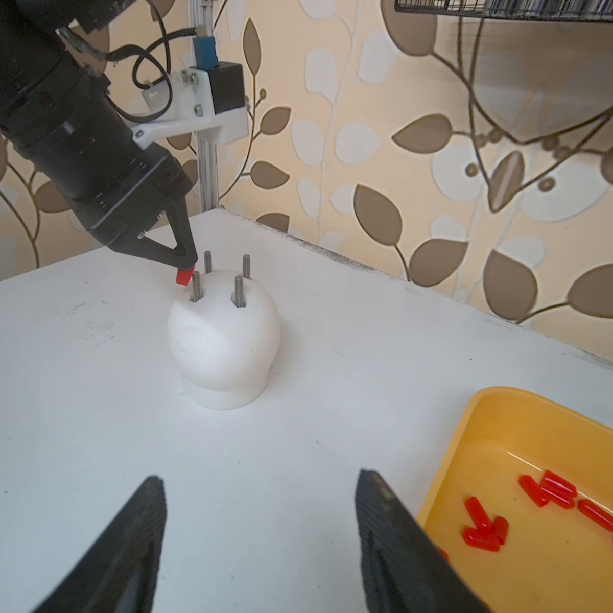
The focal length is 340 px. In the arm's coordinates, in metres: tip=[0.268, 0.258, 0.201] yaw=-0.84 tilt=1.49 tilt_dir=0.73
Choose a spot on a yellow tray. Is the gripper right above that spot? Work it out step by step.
Yellow tray: pixel (560, 567)
Where the gripper would land: below the picture
Offset right in the picture: about 0.223 m
Offset up in the picture: about 0.066 m
Picture right, in the arm's axes = (cos(yaw), sin(yaw)) = (cos(-0.84), sin(-0.84)) = (0.667, -0.745)
Picture up, in the arm's axes = (-sin(yaw), cos(yaw)) = (0.745, 0.667)
Move = offset right * picture right + offset up * picture up = 0.223 * (0.667, -0.745) + 0.066 * (0.745, 0.667) = (0.198, -0.122) m
Target = tip + move = (0.268, 0.258) + (0.198, -0.122) = (0.466, 0.136) m
Length of the move = sqrt(0.198^2 + (-0.122)^2) = 0.233 m
Lined up (within 0.02 m)? 0.233 >= 0.02, so no
